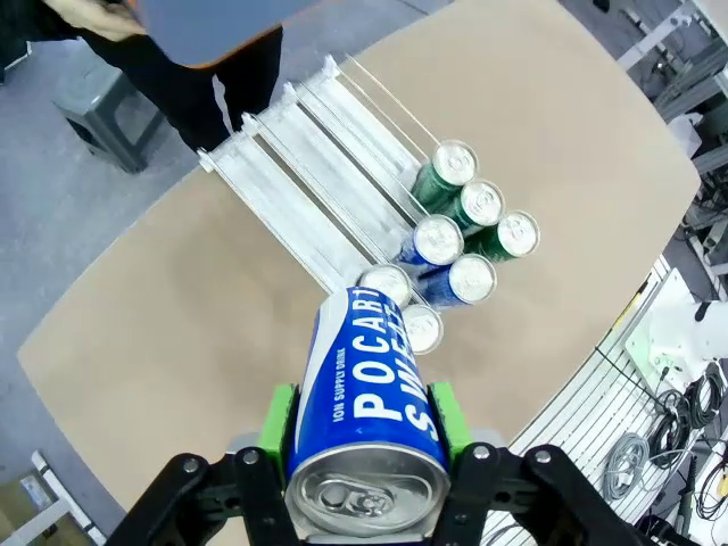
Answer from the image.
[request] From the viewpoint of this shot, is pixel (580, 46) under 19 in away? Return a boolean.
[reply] false
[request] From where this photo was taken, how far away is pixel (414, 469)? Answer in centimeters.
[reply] roughly 10.6 cm
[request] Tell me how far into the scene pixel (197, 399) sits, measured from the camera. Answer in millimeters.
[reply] roughly 502 mm
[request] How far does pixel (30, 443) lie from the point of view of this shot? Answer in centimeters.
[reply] roughly 118.3 cm
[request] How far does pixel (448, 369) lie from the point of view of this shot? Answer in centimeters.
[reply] roughly 54.6 cm
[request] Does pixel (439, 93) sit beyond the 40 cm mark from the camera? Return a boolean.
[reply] true
